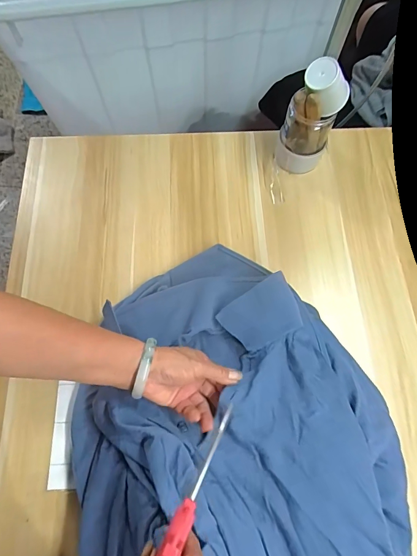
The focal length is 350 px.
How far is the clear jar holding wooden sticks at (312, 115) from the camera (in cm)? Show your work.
Opposite edges: (336, 59), (284, 170)
Physical span ≈ 19.6 cm
Span in pixels = √((336 - 284)² + (170 - 59)²) = 123 px
Distance = focal length · physical span / span in pixels = 350 · 19.6 / 123 = 55.8 cm
